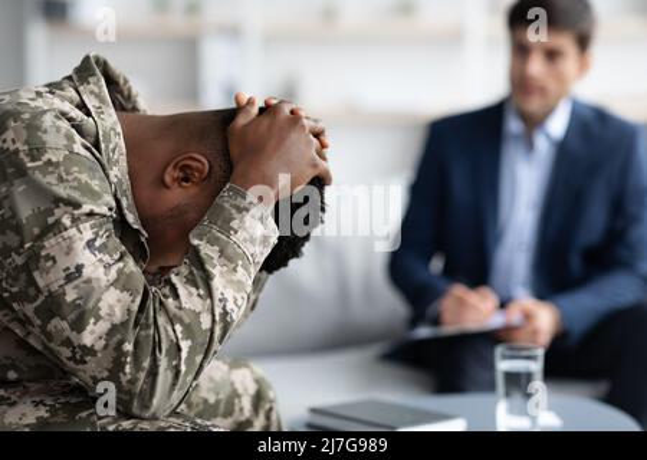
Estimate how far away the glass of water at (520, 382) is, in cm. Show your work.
Endpoints: (519, 345), (521, 430)
Actual span ≈ 11.9 cm
Span in pixels = √((521 - 519)² + (430 - 345)²) = 85 px
Focal length ≈ 2040 px
Distance from the camera = focal length × actual span / span in pixels = 2040 × 11.9 / 85 = 285.6 cm
